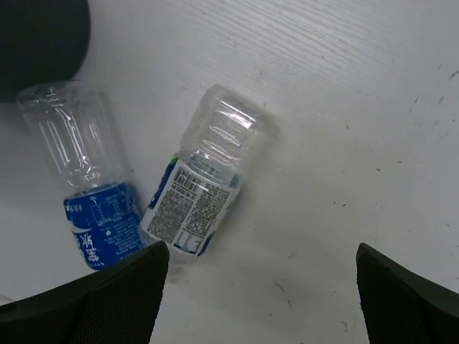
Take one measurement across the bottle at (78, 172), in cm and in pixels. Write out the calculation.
Actual size ≈ 5.9 cm
Edge pixels: (57, 181), (118, 156)
Size in pixels = √((118 − 57)² + (181 − 156)²) = 66 px
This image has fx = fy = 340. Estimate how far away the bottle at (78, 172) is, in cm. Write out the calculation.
Distance from the camera = focal length × actual size ÷ size in pixels = 340 × 5.9 ÷ 66 = 30.4 cm
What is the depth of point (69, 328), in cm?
7.9
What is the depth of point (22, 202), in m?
0.360
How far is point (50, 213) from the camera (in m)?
0.362
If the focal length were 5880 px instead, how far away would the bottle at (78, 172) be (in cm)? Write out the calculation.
Distance from the camera = focal length × actual size ÷ size in pixels = 5880 × 5.9 ÷ 66 = 525.6 cm
